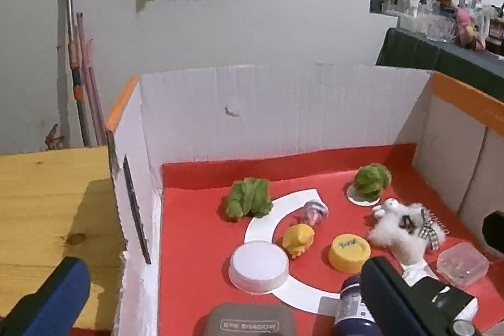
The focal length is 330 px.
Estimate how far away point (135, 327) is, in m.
0.15
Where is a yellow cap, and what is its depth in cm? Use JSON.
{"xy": [349, 250], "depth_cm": 20.3}
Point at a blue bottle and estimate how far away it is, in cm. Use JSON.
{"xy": [352, 335], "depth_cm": 13.8}
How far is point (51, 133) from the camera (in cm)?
122.5
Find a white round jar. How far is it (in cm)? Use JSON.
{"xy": [258, 266], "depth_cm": 19.4}
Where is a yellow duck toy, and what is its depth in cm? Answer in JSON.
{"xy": [298, 239], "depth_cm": 20.8}
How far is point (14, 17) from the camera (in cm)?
96.3
